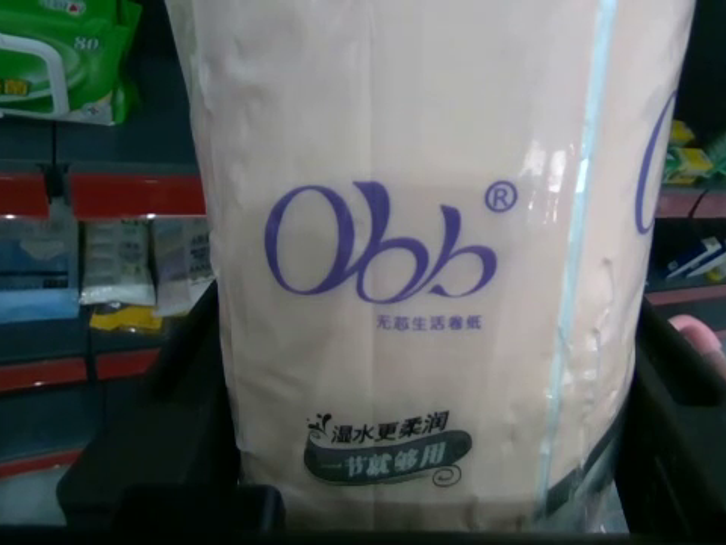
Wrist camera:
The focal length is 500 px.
Of the point at (89, 256) and the point at (723, 321), the camera is farther from the point at (723, 321).
The real-world distance between the point at (83, 242) and the point at (5, 361) is approximately 19 cm.
The actual distance between the point at (35, 96) and the point at (89, 256) is close to 41 cm.
The depth gap between the point at (83, 242) and the farther point at (93, 418) is 24 cm.
The point at (114, 65) and the point at (5, 361) differ in depth, and the closer of them is the point at (114, 65).
The distance from the camera to the point at (35, 96) is 37 cm.
The segment joining the point at (93, 418) and the point at (723, 321) has a length of 191 cm.
